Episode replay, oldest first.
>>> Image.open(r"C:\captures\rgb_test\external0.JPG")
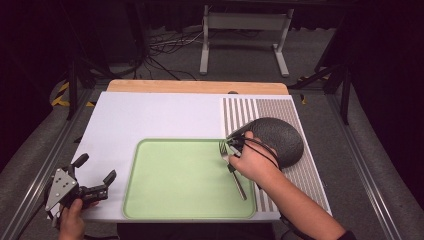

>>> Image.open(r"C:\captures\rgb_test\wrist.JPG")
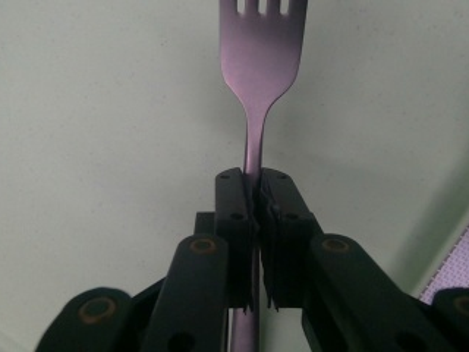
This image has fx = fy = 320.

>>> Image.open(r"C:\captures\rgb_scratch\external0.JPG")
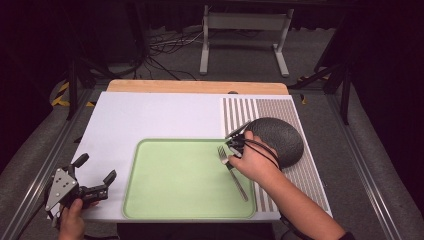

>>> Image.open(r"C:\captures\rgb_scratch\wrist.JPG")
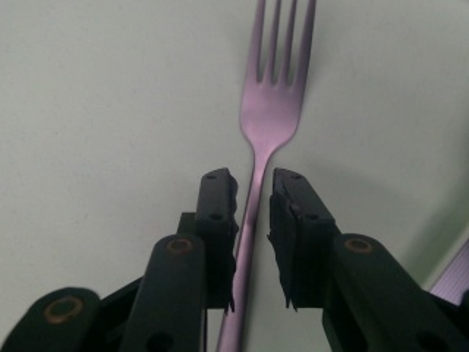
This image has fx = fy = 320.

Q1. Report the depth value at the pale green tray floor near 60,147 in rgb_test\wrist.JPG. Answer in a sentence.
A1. The range from the camera to the pale green tray floor near 60,147 in rgb_test\wrist.JPG is 5.8 in.

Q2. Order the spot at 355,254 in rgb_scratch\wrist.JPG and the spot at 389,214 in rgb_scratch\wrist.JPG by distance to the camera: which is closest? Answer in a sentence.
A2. Of the spot at 355,254 in rgb_scratch\wrist.JPG and the spot at 389,214 in rgb_scratch\wrist.JPG, the camera is closer to the spot at 355,254 in rgb_scratch\wrist.JPG.

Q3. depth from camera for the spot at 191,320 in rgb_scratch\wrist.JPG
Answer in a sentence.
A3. Measured from the camera, the spot at 191,320 in rgb_scratch\wrist.JPG is 2.0 in away.

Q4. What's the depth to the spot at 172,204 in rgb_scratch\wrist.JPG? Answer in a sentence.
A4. The distance between the lens and the spot at 172,204 in rgb_scratch\wrist.JPG is 5.5 in.

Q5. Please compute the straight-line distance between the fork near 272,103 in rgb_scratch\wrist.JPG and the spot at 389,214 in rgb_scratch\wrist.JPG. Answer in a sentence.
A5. The actual distance between the fork near 272,103 in rgb_scratch\wrist.JPG and the spot at 389,214 in rgb_scratch\wrist.JPG is close to 2.5 in.

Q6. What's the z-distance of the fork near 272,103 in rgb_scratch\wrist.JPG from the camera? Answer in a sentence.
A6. The picture puts the fork near 272,103 in rgb_scratch\wrist.JPG at a depth of 5.2 in.

